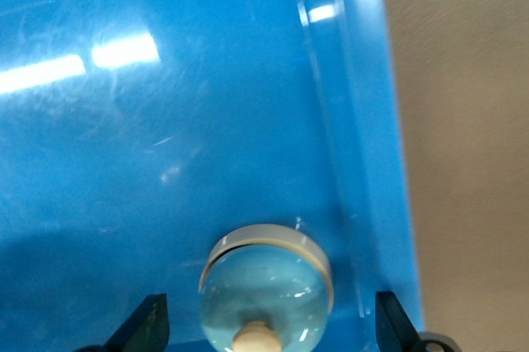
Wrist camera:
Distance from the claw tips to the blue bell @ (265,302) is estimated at 2.1 cm.
